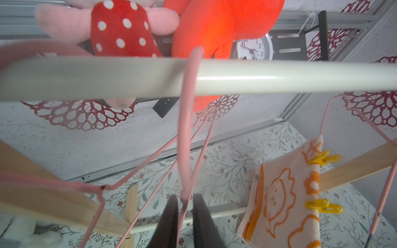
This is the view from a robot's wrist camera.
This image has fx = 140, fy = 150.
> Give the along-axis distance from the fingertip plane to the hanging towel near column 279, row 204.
Looks like 15.3 cm.
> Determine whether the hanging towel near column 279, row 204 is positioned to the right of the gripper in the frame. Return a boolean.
true
